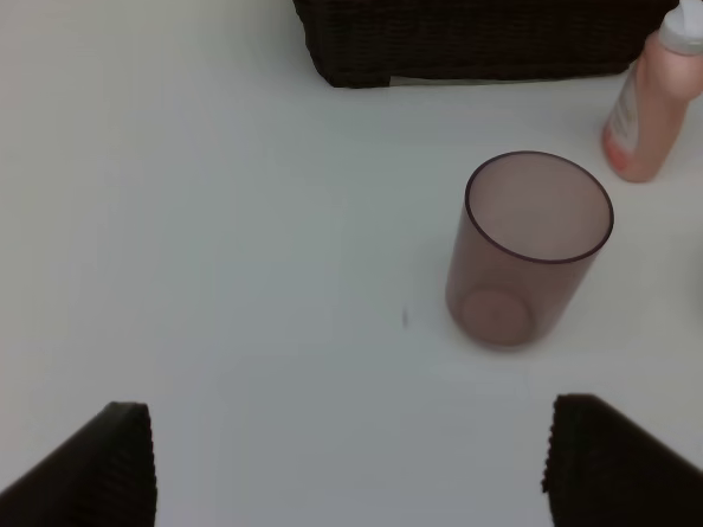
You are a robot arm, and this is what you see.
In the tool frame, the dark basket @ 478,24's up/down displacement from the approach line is 2.4 cm up.
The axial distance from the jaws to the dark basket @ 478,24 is 39.7 cm.
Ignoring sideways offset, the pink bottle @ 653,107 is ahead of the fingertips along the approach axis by 32.7 cm.
